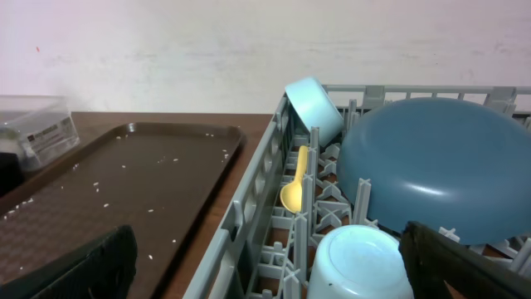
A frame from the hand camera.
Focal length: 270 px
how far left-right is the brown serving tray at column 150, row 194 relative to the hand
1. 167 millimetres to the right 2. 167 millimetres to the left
2.
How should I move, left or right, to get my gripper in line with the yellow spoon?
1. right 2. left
1.
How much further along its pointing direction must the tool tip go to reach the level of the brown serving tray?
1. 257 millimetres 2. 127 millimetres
1.
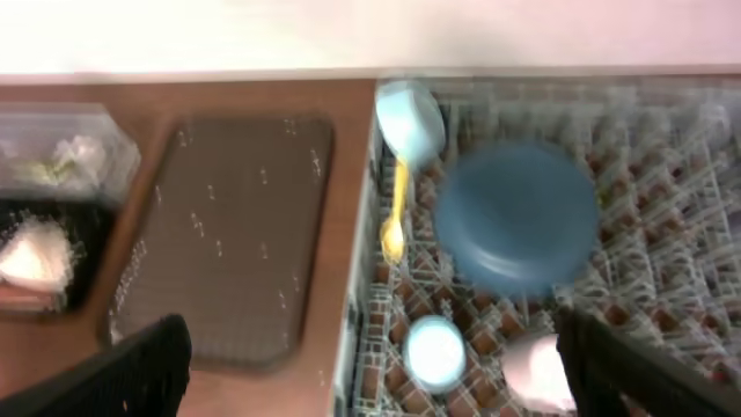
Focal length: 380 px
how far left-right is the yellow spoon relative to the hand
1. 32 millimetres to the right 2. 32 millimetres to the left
1.
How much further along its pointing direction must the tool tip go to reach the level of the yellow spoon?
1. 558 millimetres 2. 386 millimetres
2.
